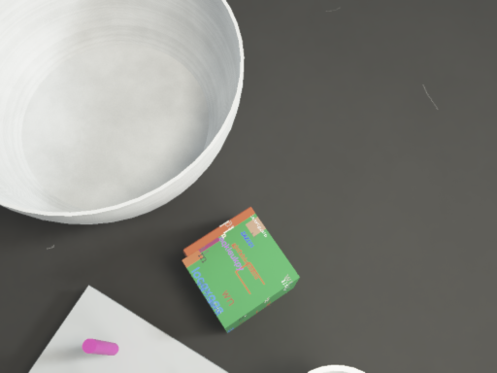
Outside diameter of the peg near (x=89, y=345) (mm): 9
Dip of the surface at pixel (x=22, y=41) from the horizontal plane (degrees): 68
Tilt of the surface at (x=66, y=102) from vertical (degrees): 90
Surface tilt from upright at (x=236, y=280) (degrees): 90
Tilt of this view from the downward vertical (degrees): 20
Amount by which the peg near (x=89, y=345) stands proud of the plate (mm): 56
